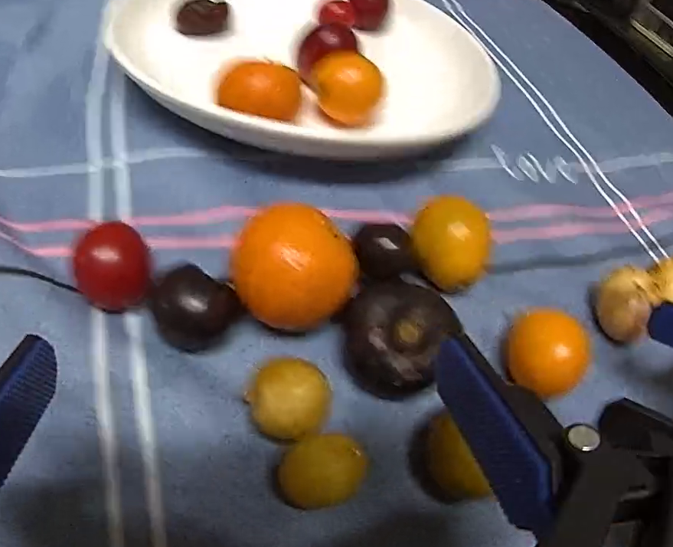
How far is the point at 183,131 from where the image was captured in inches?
8.75

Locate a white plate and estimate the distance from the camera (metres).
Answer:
(459, 99), 0.281 metres

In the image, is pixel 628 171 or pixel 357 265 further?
pixel 628 171

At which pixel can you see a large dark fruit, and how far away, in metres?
[397,334], 0.165 metres

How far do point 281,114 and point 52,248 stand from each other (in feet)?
0.39

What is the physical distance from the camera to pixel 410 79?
0.30m

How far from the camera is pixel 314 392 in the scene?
14.7 centimetres

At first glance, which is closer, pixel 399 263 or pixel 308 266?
pixel 308 266

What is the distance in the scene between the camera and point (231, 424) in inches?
6.00

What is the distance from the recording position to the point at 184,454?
0.464ft

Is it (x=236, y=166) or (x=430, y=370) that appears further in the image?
(x=236, y=166)

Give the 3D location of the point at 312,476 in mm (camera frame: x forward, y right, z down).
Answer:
(129, -5, 60)

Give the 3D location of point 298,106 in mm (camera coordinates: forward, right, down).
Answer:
(213, -17, -79)

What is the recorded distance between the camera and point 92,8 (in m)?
0.29

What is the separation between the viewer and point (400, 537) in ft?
0.46

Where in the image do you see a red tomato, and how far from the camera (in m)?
(111,266), 0.150 m

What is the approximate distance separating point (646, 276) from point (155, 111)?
0.901 feet

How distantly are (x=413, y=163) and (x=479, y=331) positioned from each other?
103 mm

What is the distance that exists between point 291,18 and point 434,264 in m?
0.24

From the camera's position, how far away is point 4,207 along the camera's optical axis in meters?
0.17
